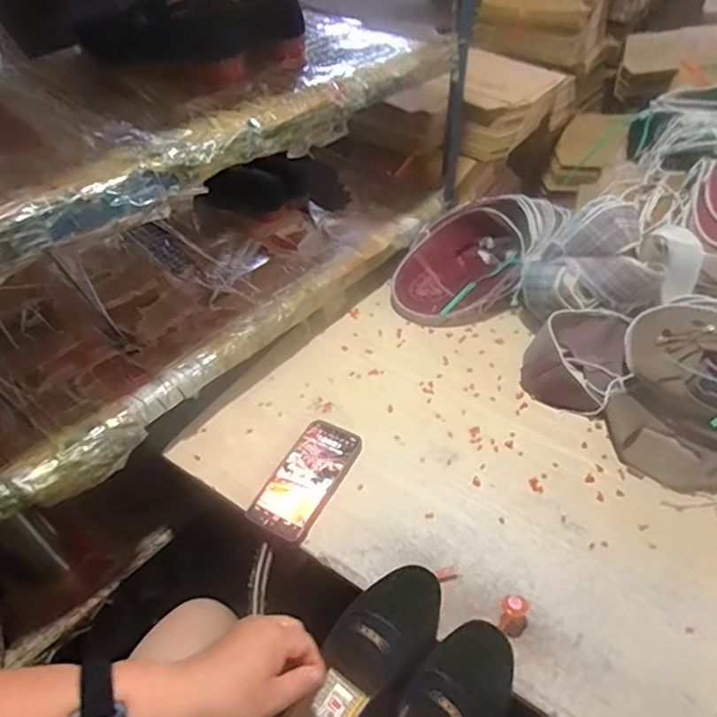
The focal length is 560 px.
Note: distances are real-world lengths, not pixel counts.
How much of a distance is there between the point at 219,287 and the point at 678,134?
2.800 feet

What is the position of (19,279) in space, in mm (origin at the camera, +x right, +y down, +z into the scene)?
(-520, -122, 856)

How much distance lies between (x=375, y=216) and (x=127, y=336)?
482 millimetres

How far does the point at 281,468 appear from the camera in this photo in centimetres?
72.0

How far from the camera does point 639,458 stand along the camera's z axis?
28.16 inches

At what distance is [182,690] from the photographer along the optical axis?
0.40m

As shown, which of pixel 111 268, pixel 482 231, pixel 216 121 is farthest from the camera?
pixel 482 231

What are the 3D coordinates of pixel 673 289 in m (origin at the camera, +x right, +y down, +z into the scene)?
(0.499, -0.109, 0.883)

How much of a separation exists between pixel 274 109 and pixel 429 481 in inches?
19.46

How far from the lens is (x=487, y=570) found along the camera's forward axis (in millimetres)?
626

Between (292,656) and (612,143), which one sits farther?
(612,143)

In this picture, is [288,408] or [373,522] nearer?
[373,522]

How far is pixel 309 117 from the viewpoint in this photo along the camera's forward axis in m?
0.67

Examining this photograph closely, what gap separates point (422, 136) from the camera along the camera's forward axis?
1.11m

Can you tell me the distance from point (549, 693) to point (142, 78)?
85.3cm

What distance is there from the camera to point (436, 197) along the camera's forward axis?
1.03 metres

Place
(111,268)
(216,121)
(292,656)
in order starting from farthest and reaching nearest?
(111,268) → (216,121) → (292,656)

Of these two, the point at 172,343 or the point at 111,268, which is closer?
the point at 172,343

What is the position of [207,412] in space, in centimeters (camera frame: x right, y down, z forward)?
(-22.0, 7.8, 81.4)

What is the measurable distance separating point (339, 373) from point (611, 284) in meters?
0.42

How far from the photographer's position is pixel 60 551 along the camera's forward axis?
31.53 inches

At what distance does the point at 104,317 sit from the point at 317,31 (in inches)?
20.70

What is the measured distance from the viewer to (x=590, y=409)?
763 mm
